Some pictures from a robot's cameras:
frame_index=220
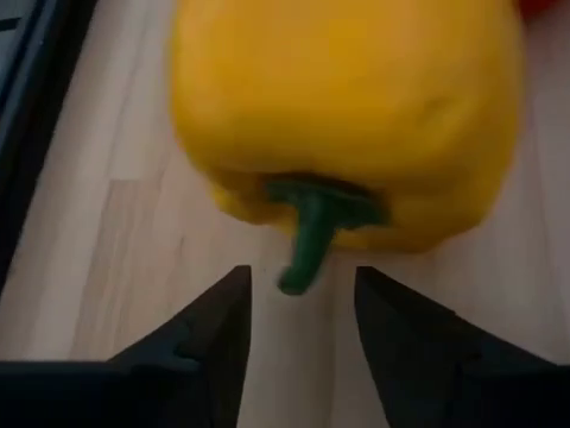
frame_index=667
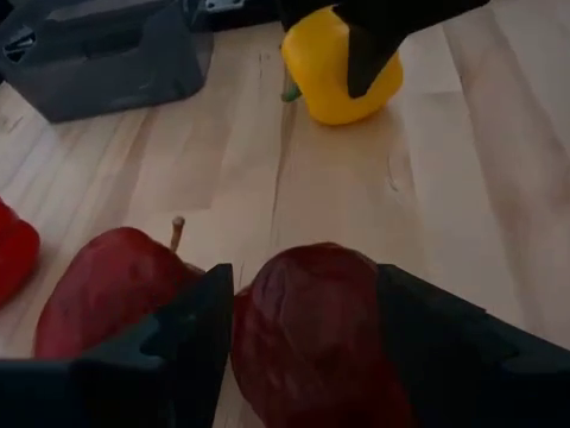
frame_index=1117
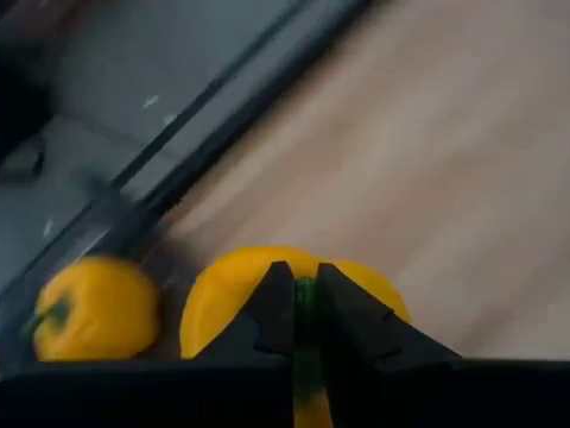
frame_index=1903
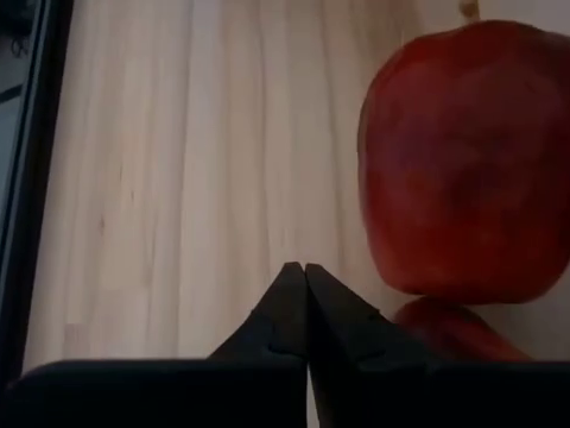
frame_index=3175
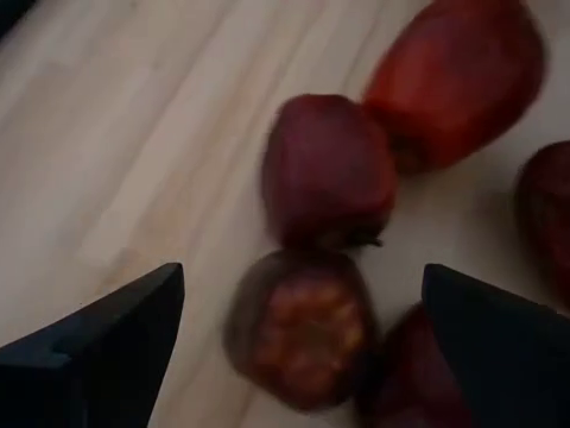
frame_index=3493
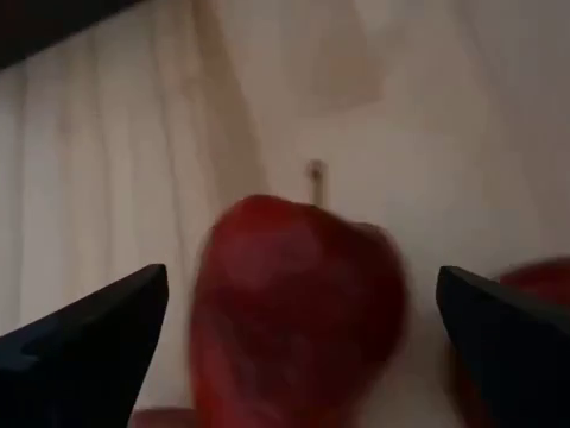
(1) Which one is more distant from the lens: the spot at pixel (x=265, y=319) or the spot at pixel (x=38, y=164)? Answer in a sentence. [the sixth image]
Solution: Comparing how far the spot at pixel (x=265, y=319) and the spot at pixel (x=38, y=164) are from the camera, the farther is the spot at pixel (x=38, y=164).
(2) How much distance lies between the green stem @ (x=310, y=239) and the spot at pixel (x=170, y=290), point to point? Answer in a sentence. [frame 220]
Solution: The vector from the green stem @ (x=310, y=239) to the spot at pixel (x=170, y=290) has a length of 65 mm.
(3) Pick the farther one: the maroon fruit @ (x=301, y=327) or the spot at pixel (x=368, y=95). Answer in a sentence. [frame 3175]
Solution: Checking the maroon fruit @ (x=301, y=327) against the spot at pixel (x=368, y=95), the farther from the camera turns out to be the spot at pixel (x=368, y=95).
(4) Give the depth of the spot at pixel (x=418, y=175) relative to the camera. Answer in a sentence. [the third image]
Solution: From the lens, the spot at pixel (x=418, y=175) is about 290 mm away.
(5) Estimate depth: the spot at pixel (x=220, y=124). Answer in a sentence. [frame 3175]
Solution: The estimated depth of the spot at pixel (x=220, y=124) from the camera is 238 mm.
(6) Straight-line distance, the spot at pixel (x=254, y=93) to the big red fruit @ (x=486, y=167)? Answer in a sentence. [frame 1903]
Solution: Going straight from the spot at pixel (x=254, y=93) to the big red fruit @ (x=486, y=167) covers 152 mm.
